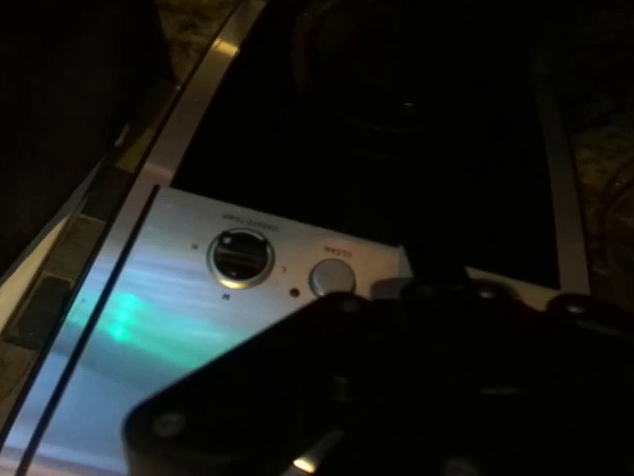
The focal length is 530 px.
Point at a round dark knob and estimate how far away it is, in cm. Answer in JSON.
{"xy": [241, 259], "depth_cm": 16.2}
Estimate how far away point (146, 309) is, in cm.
15.5
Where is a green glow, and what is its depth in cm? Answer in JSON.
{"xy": [123, 319], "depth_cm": 15.4}
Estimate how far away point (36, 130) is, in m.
0.33
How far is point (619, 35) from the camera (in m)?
0.35
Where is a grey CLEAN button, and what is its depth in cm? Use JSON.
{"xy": [332, 278], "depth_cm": 16.4}
